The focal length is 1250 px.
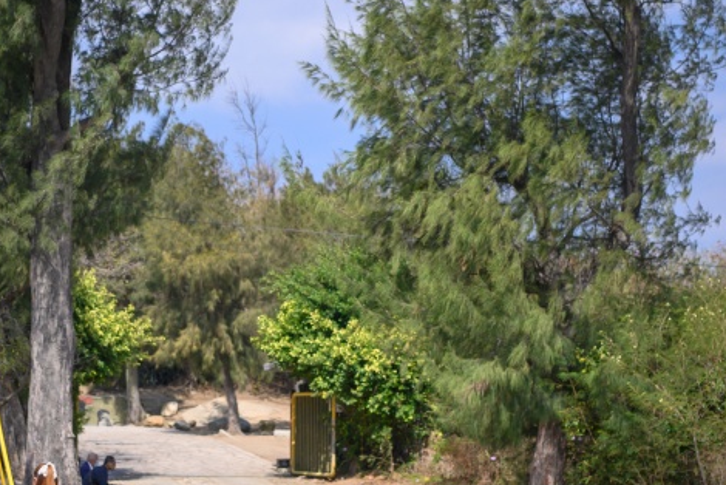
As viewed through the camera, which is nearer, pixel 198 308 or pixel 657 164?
pixel 657 164

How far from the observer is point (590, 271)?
65.5 feet

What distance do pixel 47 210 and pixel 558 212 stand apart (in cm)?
766

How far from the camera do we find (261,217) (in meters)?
50.8

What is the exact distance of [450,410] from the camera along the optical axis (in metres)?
20.2

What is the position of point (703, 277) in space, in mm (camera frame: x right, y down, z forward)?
(5357, 542, 20417)

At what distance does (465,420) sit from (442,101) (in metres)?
4.96

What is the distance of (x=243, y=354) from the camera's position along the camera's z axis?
48129mm

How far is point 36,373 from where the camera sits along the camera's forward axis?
17080 millimetres

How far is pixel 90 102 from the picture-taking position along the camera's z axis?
17.6 meters

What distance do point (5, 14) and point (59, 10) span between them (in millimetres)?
878

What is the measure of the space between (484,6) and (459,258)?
13.1 feet

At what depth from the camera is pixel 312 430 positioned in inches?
1317

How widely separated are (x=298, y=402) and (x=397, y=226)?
14820mm

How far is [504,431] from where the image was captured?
19.7 meters

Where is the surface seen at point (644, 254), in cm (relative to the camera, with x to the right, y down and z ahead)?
(432, 17, 1982)

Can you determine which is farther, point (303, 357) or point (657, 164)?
point (303, 357)

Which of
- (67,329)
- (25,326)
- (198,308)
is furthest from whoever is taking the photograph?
(198,308)

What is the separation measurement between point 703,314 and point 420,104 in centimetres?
525

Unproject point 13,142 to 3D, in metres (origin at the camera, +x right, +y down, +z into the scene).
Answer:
(-4.91, -1.40, 17.15)

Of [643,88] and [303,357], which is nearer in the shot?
[643,88]

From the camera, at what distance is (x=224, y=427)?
4960cm

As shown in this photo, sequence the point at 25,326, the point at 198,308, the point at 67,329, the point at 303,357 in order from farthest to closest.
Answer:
the point at 198,308
the point at 303,357
the point at 25,326
the point at 67,329
